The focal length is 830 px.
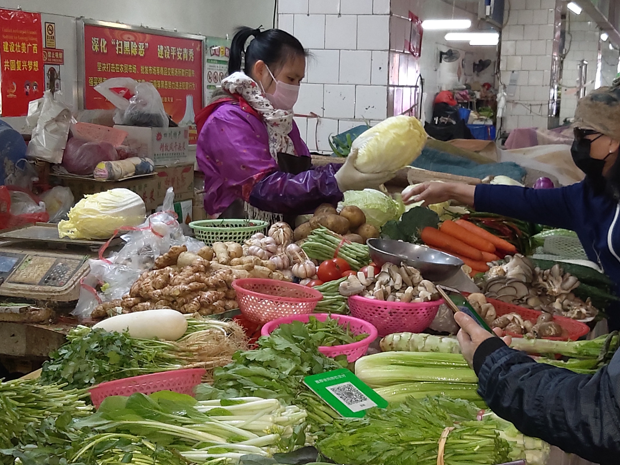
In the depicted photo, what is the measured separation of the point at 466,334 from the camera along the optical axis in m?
2.26

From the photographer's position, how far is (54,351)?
9.97 feet

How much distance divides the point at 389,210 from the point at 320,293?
1484 mm

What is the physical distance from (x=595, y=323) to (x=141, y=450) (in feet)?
9.58

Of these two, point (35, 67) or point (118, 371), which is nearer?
point (118, 371)

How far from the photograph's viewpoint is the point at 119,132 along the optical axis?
28.2 feet

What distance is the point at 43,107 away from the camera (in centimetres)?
793

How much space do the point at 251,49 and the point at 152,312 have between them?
2342 millimetres

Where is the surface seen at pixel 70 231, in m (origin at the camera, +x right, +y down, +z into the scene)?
(-1.44, 0.00, 5.07)

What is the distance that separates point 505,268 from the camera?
4.33 meters

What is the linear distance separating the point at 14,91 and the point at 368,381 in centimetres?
758

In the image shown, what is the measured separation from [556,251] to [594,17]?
42.7 ft

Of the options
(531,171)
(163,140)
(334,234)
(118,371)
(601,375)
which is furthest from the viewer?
(163,140)

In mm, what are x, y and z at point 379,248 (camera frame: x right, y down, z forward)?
(334, 78, 3968)

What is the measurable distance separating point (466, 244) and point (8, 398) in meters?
2.96

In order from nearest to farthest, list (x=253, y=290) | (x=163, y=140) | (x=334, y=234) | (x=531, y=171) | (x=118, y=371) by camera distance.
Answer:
(x=118, y=371) → (x=253, y=290) → (x=334, y=234) → (x=531, y=171) → (x=163, y=140)

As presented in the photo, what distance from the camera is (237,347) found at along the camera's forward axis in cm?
317

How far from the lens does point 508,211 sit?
14.5ft

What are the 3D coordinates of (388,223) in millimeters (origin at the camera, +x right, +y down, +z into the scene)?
(438, -47, 4583)

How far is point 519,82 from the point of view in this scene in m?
13.7

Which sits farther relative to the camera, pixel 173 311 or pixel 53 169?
pixel 53 169

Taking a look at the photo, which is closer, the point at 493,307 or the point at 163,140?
the point at 493,307

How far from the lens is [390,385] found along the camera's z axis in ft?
9.43
